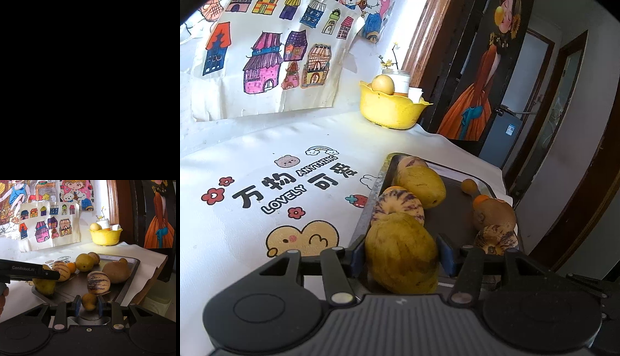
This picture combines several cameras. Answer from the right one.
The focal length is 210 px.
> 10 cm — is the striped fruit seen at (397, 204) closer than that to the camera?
No
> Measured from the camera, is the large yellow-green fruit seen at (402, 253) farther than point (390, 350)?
Yes
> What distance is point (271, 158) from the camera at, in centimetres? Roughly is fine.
25
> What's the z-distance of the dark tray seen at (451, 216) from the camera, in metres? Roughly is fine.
0.27
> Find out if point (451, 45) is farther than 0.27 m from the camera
Yes
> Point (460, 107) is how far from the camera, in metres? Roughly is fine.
0.97
